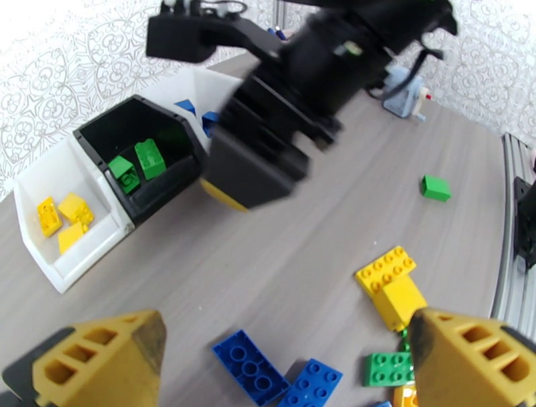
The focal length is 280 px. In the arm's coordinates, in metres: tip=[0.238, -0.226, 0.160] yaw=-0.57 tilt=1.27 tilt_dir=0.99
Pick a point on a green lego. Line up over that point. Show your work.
Green lego: at (386, 369)
Where the gripper would land: (278, 377)
Error right in the image ≈ 0.090 m
Error up in the image ≈ -0.002 m
Image right, in the arm's axes = (cos(yaw), sin(yaw)) = (cos(-0.57), sin(-0.57)) = (0.842, -0.540)
Image up, in the arm's axes = (-sin(yaw), cos(yaw)) = (0.540, 0.842)
Move = error right * image right + error up * image up = 0.090 * (0.842, -0.540) + (-0.002) * (0.540, 0.842) = (0.075, -0.050) m
Target = tip + move = (0.238, -0.226) + (0.075, -0.050) = (0.313, -0.276) m
Length of the move = sqrt(0.075^2 + (-0.050)^2) = 0.090 m
Lined up already (within 0.02 m)? 0.090 >= 0.02, so no
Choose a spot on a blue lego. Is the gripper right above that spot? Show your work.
Blue lego: at (252, 371)
Where the gripper would land: (278, 377)
Error right in the image ≈ -0.020 m
Error up in the image ≈ 0.006 m
Image right, in the arm's axes = (cos(yaw), sin(yaw)) = (cos(-0.57), sin(-0.57)) = (0.842, -0.540)
Image up, in the arm's axes = (-sin(yaw), cos(yaw)) = (0.540, 0.842)
Move = error right * image right + error up * image up = -0.020 * (0.842, -0.540) + 0.006 * (0.540, 0.842) = (-0.014, 0.016) m
Target = tip + move = (0.238, -0.226) + (-0.014, 0.016) = (0.224, -0.210) m
Length of the move = sqrt((-0.014)^2 + 0.016^2) = 0.021 m
Lined up (within 0.02 m)? 0.021 >= 0.02, so no
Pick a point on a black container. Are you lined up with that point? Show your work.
Black container: at (110, 136)
Where the gripper would land: (278, 377)
Error right in the image ≈ -0.253 m
Error up in the image ≈ 0.284 m
Image right, in the arm's axes = (cos(yaw), sin(yaw)) = (cos(-0.57), sin(-0.57)) = (0.842, -0.540)
Image up, in the arm's axes = (-sin(yaw), cos(yaw)) = (0.540, 0.842)
Move = error right * image right + error up * image up = -0.253 * (0.842, -0.540) + 0.284 * (0.540, 0.842) = (-0.060, 0.376) m
Target = tip + move = (0.238, -0.226) + (-0.060, 0.376) = (0.178, 0.150) m
Length of the move = sqrt((-0.060)^2 + 0.376^2) = 0.381 m
Lined up (within 0.02 m)? 0.381 >= 0.02, so no
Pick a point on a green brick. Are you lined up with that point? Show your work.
Green brick: at (436, 188)
Where the gripper would land: (278, 377)
Error right in the image ≈ 0.214 m
Error up in the image ≈ 0.216 m
Image right, in the arm's axes = (cos(yaw), sin(yaw)) = (cos(-0.57), sin(-0.57)) = (0.842, -0.540)
Image up, in the arm's axes = (-sin(yaw), cos(yaw)) = (0.540, 0.842)
Move = error right * image right + error up * image up = 0.214 * (0.842, -0.540) + 0.216 * (0.540, 0.842) = (0.297, 0.066) m
Target = tip + move = (0.238, -0.226) + (0.297, 0.066) = (0.535, -0.160) m
Length of the move = sqrt(0.297^2 + 0.066^2) = 0.304 m
Lined up (within 0.02 m)? 0.304 >= 0.02, so no
